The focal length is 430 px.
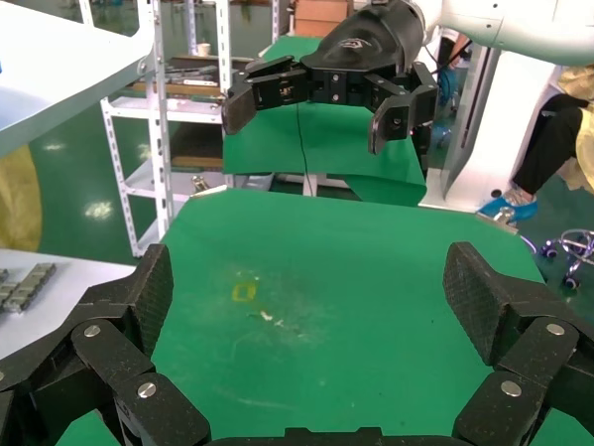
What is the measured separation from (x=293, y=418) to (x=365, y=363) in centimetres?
11.5

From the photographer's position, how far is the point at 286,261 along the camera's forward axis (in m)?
0.659

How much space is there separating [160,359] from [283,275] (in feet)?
0.701

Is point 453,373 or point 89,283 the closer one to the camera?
point 453,373

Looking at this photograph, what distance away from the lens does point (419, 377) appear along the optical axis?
50.1cm

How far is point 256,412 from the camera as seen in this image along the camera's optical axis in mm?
444

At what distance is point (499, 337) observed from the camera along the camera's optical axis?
12.6 cm

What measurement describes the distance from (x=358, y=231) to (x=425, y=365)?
0.915 ft

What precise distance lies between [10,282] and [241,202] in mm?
416

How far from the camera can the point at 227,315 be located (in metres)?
0.556

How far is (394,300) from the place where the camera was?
60.9cm

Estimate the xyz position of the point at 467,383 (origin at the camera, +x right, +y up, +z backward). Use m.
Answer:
(0.195, -0.185, -0.501)

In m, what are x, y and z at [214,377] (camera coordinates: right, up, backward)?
(-0.092, -0.173, -0.474)

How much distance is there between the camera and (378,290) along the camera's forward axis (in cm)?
62.2

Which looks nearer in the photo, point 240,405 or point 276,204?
point 240,405

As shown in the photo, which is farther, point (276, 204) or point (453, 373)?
point (276, 204)

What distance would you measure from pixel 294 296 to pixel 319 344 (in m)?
0.087

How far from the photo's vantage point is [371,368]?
507mm

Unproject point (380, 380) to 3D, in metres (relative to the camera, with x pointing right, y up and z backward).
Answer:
(0.094, -0.180, -0.493)

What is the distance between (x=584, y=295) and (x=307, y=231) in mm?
1748

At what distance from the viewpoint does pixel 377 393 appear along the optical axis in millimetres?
479
